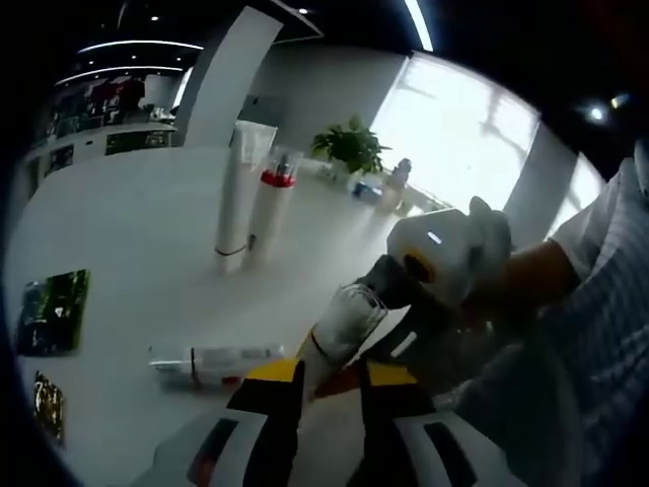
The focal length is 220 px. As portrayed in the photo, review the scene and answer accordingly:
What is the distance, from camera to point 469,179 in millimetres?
1798

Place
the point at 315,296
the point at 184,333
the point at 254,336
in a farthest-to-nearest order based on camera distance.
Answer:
the point at 315,296, the point at 254,336, the point at 184,333

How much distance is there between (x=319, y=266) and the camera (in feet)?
1.177

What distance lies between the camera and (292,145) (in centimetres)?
241.0

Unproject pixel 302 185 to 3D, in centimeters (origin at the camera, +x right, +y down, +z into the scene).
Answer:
(-11.6, -29.1, 75.9)

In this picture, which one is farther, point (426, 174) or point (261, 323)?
point (426, 174)

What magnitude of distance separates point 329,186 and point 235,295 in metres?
0.774

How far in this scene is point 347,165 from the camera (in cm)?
94.8

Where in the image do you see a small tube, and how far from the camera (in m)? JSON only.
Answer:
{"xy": [213, 360], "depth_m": 0.137}

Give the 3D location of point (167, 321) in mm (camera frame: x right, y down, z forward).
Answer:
(-170, 59, 165)

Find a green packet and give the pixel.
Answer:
[53, 309]

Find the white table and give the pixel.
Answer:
(132, 223)

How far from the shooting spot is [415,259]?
0.430 ft

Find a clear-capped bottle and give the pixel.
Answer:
(345, 320)

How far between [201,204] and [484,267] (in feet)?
1.544

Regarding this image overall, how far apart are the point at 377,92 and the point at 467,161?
124.6cm

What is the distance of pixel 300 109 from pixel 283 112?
27.7 cm

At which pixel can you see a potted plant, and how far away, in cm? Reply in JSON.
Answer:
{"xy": [352, 144], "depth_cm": 90.9}

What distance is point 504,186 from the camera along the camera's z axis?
163.7cm

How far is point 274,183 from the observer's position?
0.240 metres

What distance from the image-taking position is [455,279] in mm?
116

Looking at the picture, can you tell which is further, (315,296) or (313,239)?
(313,239)
